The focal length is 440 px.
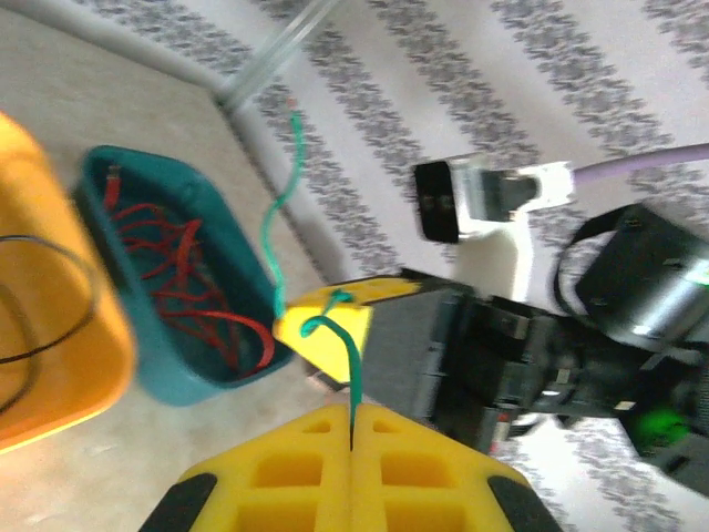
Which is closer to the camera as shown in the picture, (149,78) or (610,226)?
(610,226)

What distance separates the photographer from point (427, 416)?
0.666ft

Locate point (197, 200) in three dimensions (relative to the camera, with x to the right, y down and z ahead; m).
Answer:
(-0.167, -0.078, 0.486)

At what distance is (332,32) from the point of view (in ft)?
2.46

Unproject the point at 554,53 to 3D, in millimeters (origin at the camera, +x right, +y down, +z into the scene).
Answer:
(295, -307, 614)

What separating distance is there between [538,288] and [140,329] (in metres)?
0.55

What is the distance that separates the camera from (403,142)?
71.6 cm

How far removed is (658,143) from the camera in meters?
0.57

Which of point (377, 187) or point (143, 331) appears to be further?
point (377, 187)

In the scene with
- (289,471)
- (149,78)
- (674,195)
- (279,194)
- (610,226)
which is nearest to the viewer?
(289,471)

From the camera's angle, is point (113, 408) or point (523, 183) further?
point (113, 408)

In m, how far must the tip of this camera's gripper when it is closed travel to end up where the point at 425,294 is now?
0.10

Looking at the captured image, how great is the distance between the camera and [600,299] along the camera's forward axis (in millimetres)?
221

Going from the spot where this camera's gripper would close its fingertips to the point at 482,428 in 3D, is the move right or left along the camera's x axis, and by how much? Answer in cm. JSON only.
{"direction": "right", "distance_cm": 5.5}

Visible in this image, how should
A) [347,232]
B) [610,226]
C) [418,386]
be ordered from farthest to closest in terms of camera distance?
[347,232] > [610,226] > [418,386]

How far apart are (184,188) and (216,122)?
0.30 m

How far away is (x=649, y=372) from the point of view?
242 mm

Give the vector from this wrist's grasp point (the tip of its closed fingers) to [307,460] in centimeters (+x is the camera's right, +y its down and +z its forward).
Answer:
(-0.7, -0.2, -2.1)

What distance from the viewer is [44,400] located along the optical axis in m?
0.29

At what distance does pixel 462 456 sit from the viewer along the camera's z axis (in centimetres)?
7.0

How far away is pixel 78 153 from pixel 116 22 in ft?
0.86

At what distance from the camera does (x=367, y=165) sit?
29.33 inches

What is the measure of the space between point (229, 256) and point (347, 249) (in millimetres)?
321

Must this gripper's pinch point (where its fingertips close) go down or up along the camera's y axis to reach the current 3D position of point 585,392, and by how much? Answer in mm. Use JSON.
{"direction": "down", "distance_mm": 31}

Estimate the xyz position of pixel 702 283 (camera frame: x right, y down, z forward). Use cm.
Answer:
(16.3, 0.6, 19.8)

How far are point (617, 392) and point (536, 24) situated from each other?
1.903 ft

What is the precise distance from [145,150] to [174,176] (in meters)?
0.11
